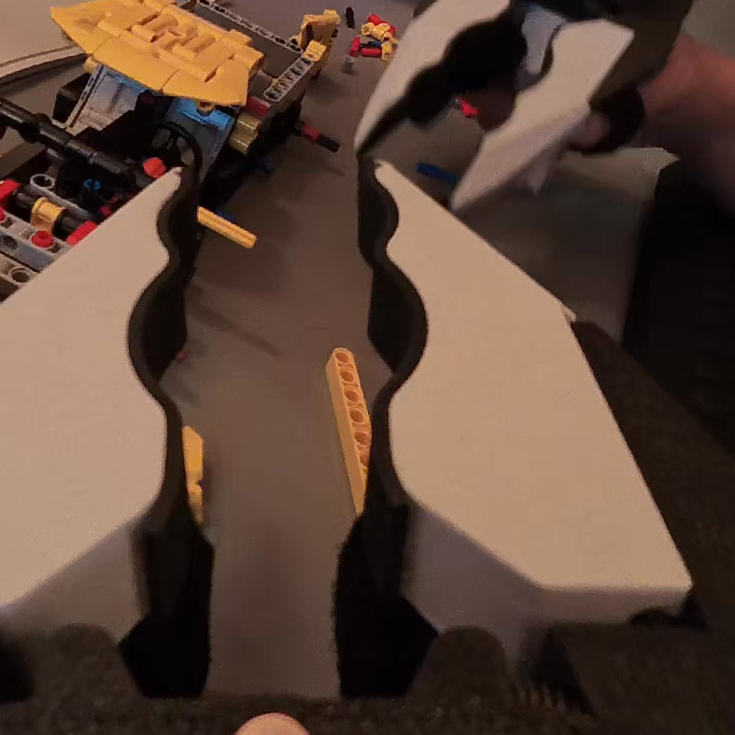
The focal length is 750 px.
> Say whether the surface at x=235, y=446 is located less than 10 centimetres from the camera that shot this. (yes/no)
no
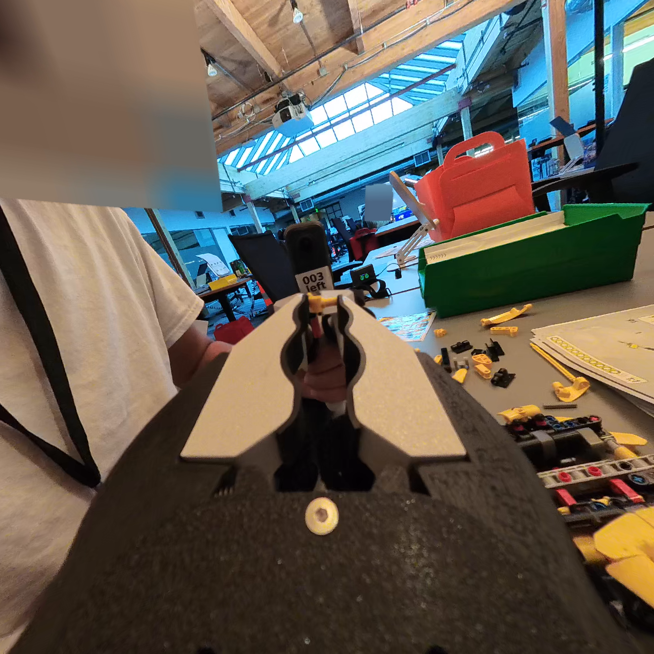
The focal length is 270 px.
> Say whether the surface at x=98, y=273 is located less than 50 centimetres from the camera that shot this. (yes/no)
yes
